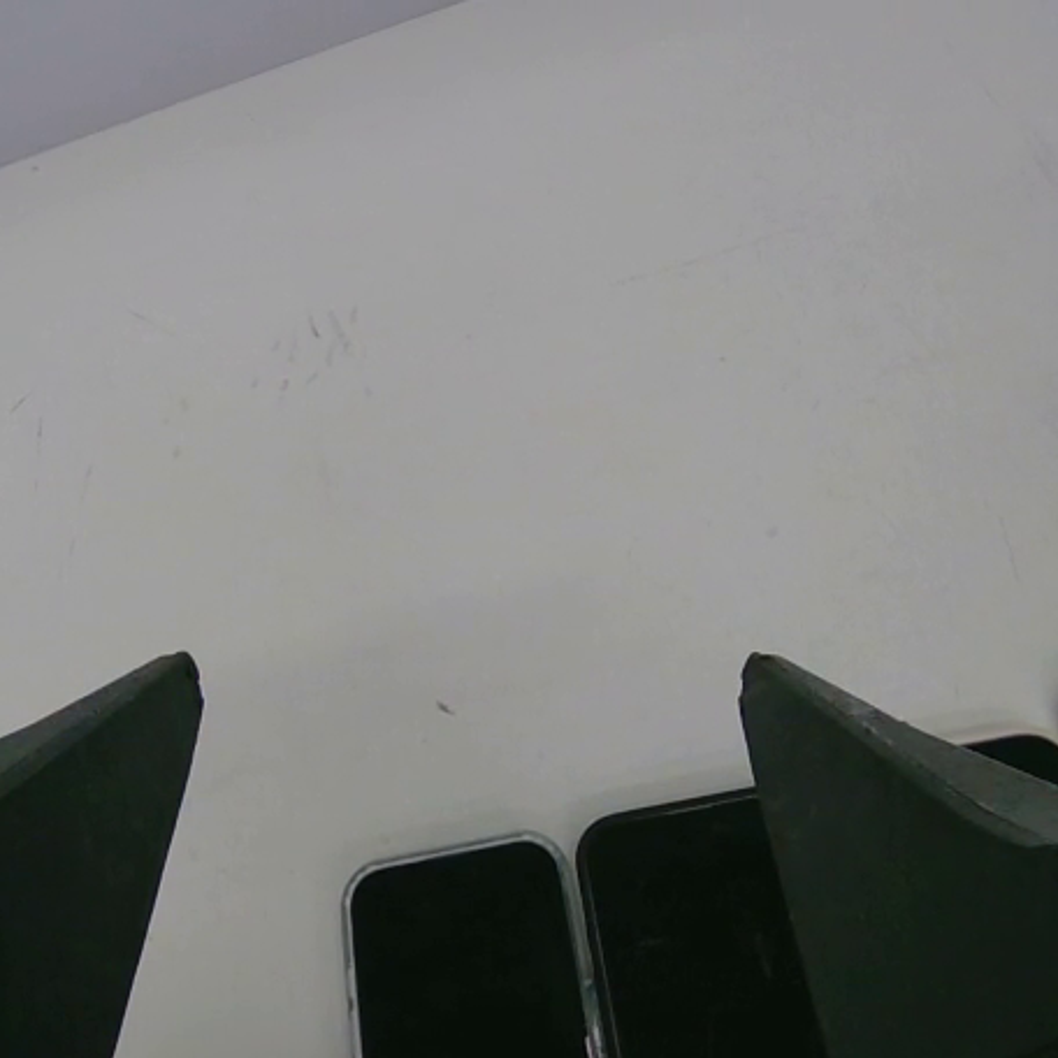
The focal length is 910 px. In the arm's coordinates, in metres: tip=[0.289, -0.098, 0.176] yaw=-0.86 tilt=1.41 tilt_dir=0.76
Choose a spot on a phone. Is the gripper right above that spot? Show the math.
Phone: pixel (469, 987)
Spot straight below the gripper: (596, 868)
Gap right in the image ≈ -0.040 m
Gap up in the image ≈ -0.033 m
Image right, in the arm's axes = (cos(yaw), sin(yaw)) = (cos(-0.86), sin(-0.86)) = (0.652, -0.758)
Image up, in the arm's axes = (-sin(yaw), cos(yaw)) = (0.758, 0.652)
Move = gap right × image right + gap up × image up = -0.040 × (0.652, -0.758) + (-0.033) × (0.758, 0.652) = (-0.051, 0.009) m
Goal = tip + move = (0.289, -0.098) + (-0.051, 0.009) = (0.238, -0.089) m
Length of the move = √((-0.051)² + 0.009²) = 0.052 m
Lined up (within 0.02 m)? 0.052 ≥ 0.02, so no
